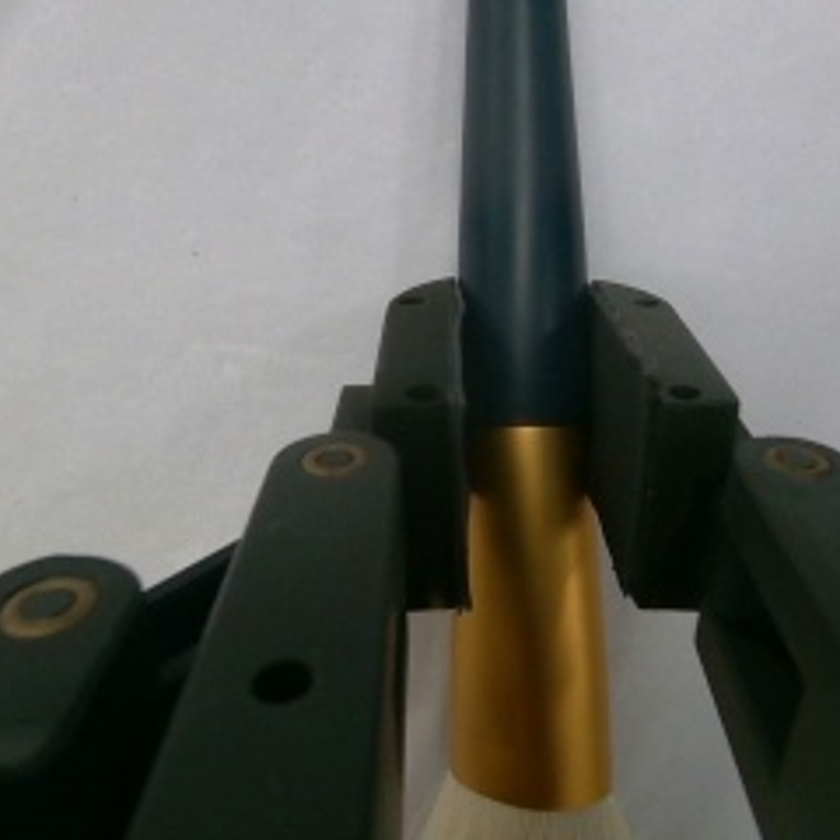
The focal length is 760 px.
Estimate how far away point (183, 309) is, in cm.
10.7
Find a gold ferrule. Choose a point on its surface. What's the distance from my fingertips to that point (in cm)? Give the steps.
Where the fingertips would meet: pixel (513, 387), depth ~ 10.8 cm
Gold ferrule: pixel (533, 761), depth ~ 8.5 cm
Ahead = object depth - fingertip depth = 8.5 - 10.8 = -2.3 cm
Right of the fingertips ~ 0.1 cm
Down from the fingertips ~ 4.3 cm
Total distance = sqrt(ahead**2 + right**2 + down**2) = sqrt((-2.3)**2 + 0.1**2 + 4.3**2) = 4.9 cm
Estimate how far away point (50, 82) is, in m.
0.10
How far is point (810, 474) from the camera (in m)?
0.07
